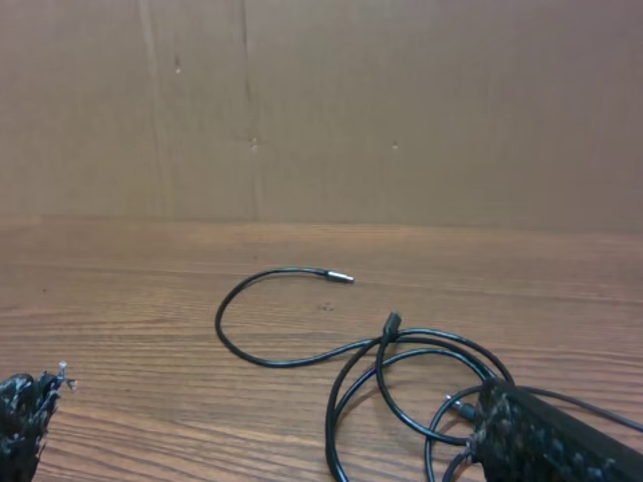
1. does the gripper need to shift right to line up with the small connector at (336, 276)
yes
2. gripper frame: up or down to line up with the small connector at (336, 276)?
down
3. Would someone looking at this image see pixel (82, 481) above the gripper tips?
no
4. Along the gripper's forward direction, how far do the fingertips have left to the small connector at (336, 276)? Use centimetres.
35.3
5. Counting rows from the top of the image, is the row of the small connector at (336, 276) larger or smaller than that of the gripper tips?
smaller
